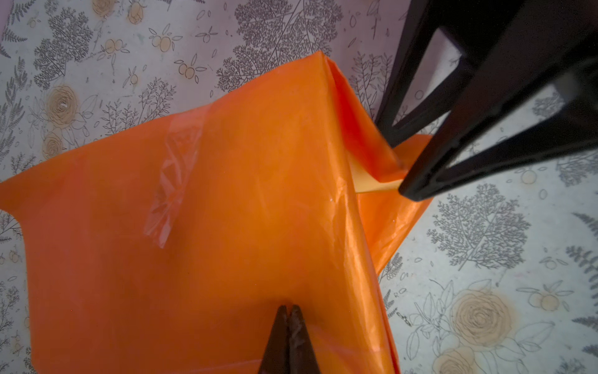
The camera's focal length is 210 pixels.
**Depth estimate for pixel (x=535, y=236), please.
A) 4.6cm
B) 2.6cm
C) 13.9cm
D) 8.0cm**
C

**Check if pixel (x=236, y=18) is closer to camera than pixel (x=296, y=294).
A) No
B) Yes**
A

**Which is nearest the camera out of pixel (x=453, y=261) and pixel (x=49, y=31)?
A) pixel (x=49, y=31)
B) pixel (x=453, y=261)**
B

